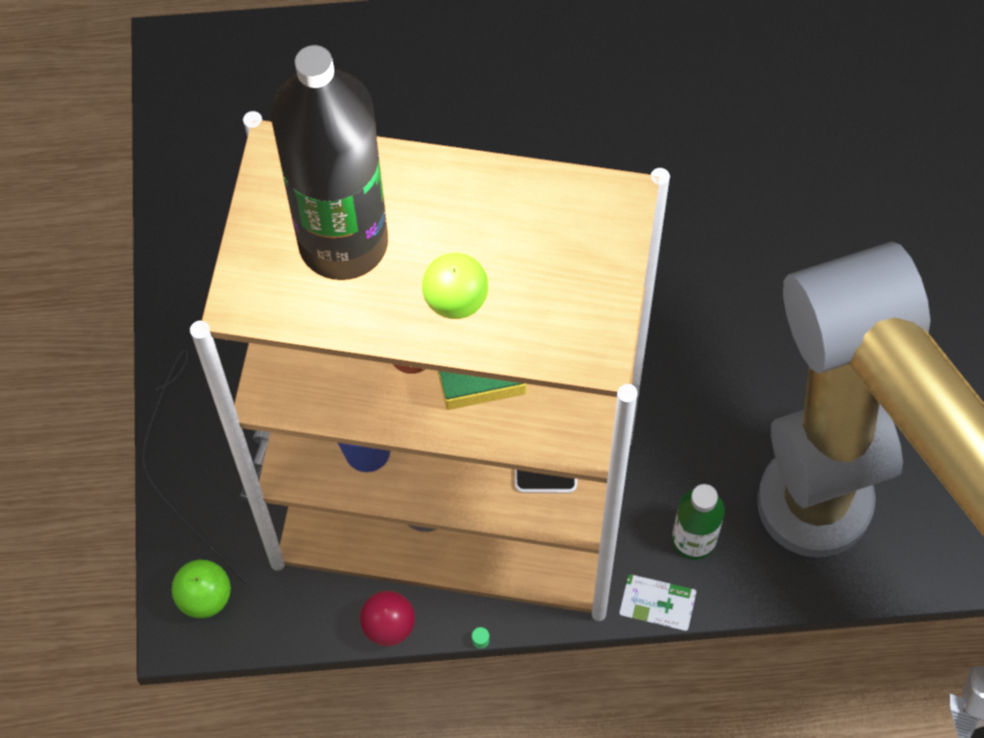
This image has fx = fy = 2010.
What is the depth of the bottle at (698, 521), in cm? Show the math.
Physical size ≈ 5.3 cm
Edge pixels: (676, 516), (719, 527)
Size in pixels = sqrt((719 - 676)^2 + (527 - 516)^2) = 44 px
Depth = focal length * physical size / size in pixels = 2010 * 5.3 / 44 = 242.1 cm
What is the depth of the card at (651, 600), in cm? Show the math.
Physical size ≈ 8.5 cm
Edge pixels: (624, 594), (691, 610)
Size in pixels = sqrt((691 - 624)^2 + (610 - 594)^2) = 69 px
Depth = focal length * physical size / size in pixels = 2010 * 8.5 / 69 = 247.6 cm
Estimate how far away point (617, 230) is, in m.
1.927
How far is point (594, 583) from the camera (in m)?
2.482
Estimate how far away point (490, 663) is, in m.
3.112
